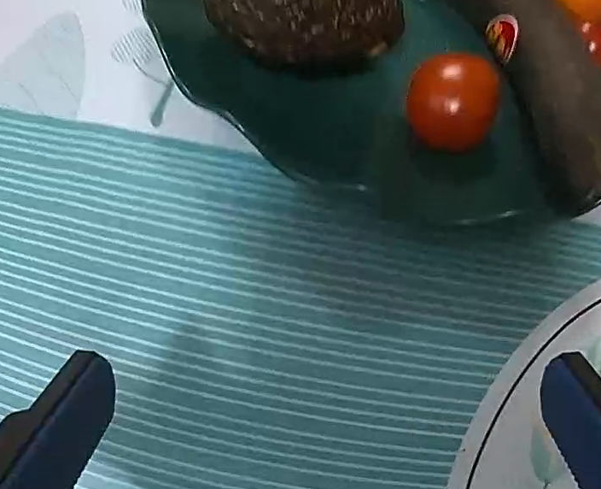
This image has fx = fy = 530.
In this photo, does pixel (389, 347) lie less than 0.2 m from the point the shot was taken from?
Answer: Yep.
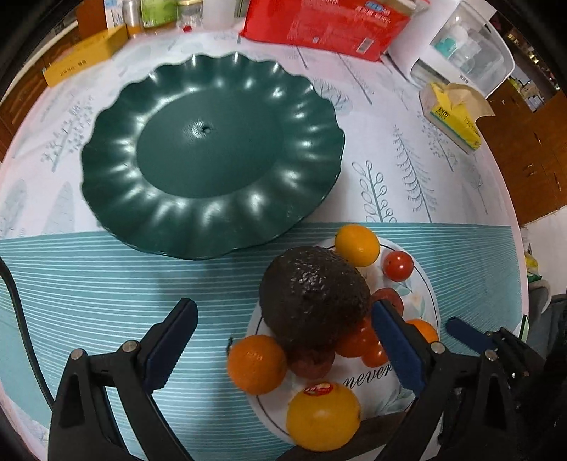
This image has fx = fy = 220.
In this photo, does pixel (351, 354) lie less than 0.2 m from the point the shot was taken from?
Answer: Yep.
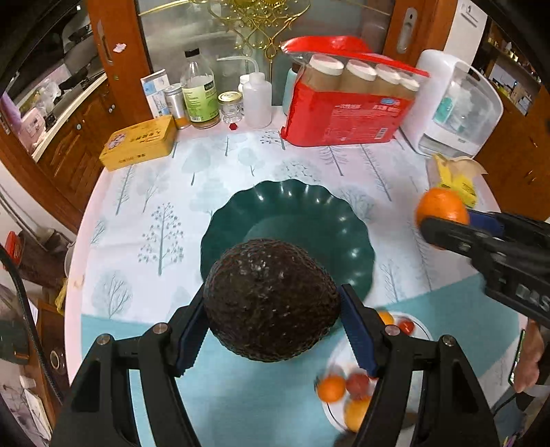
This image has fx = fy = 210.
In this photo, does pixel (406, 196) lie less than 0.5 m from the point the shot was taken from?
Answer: Yep.
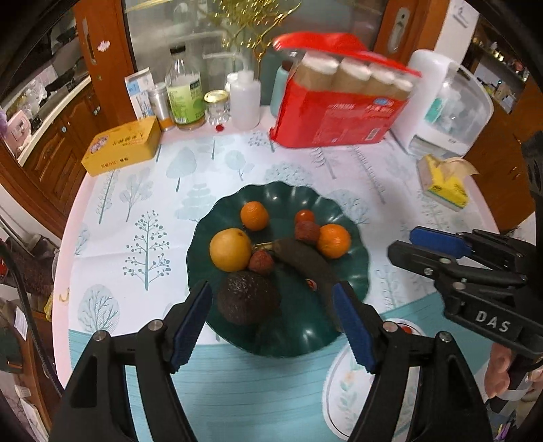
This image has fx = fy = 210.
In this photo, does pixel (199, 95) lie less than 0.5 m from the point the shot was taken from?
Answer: Yep.
